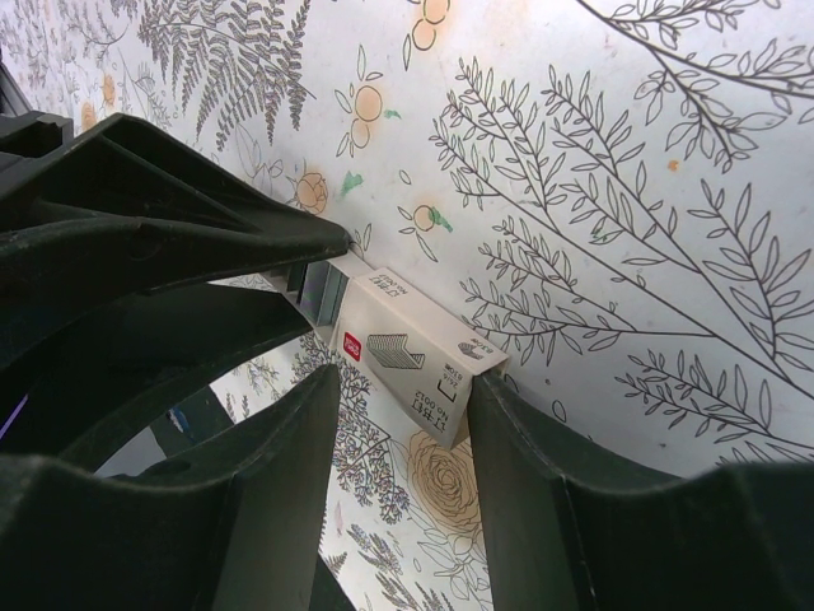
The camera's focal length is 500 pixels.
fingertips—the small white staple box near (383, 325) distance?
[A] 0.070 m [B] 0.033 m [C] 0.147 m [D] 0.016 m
[D]
